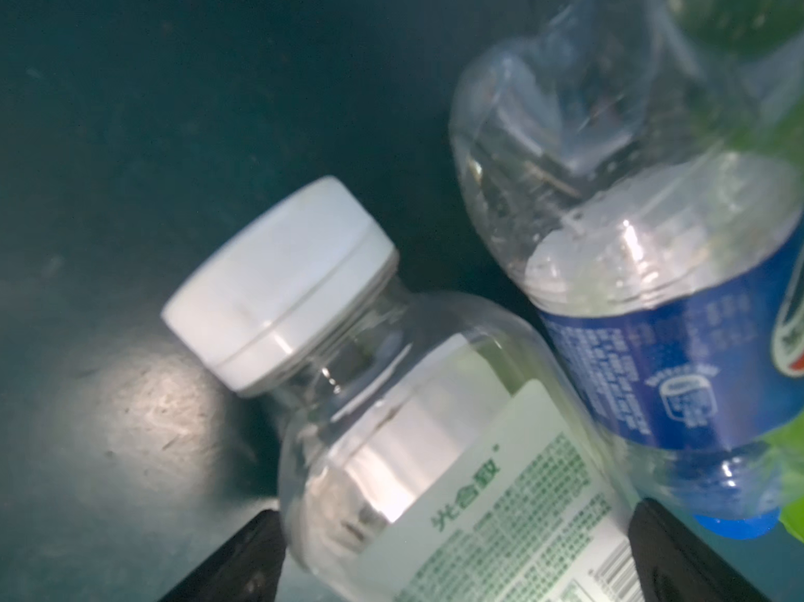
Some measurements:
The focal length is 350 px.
### The blue-labelled bottle located at (726,416) closer than 10 cm to the fingertips?
A: No B: Yes
B

